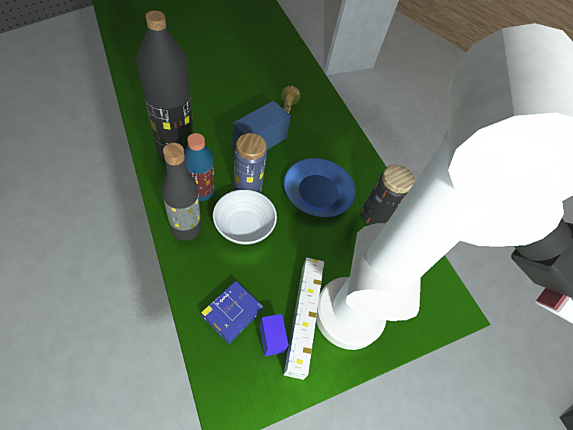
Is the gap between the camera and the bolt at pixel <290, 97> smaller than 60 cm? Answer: no
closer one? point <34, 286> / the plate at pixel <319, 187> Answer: the plate at pixel <319, 187>
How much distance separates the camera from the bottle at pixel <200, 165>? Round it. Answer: about 71 cm
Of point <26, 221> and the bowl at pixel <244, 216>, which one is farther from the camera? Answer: point <26, 221>
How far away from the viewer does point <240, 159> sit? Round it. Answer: about 72 cm
